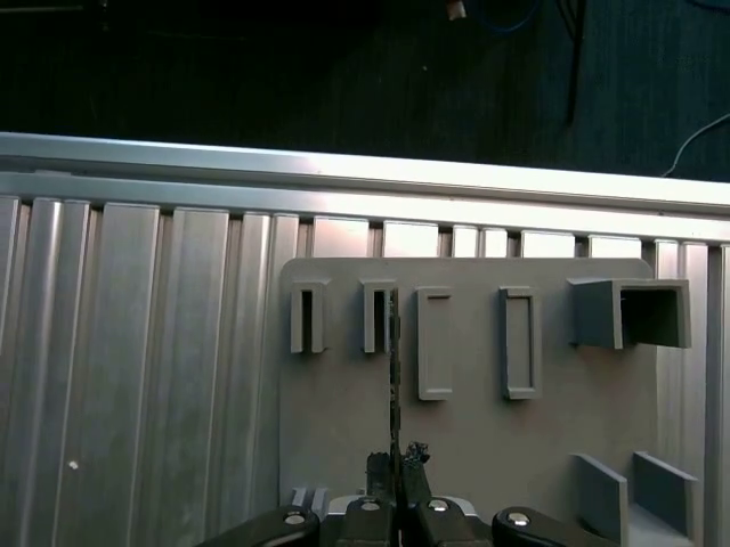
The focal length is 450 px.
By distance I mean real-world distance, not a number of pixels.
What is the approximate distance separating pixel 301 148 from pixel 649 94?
0.857m

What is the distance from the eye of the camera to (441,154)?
1.057 meters

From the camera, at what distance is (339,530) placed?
104 millimetres

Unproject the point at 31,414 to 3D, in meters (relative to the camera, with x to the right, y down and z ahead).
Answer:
(-0.180, 0.073, 0.242)

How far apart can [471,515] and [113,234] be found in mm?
231

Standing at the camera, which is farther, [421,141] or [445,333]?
[421,141]

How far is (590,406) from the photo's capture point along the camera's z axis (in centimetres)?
24.4

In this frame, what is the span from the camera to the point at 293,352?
0.242 metres

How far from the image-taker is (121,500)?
0.791 ft

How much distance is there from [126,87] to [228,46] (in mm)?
262

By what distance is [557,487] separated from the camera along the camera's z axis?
24.1 centimetres

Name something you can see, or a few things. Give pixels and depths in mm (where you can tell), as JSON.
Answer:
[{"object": "ram", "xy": [394, 365]}, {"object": "tray", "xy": [479, 446], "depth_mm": 242}]

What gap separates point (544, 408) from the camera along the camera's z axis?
9.57 inches

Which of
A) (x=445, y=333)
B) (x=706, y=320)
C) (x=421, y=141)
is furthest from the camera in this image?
(x=421, y=141)

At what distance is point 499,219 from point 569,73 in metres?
1.037

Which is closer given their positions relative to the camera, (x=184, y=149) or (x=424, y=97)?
(x=184, y=149)

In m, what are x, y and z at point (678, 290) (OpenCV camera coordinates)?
(0.149, 0.005, 0.212)

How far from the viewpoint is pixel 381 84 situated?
1.063 m
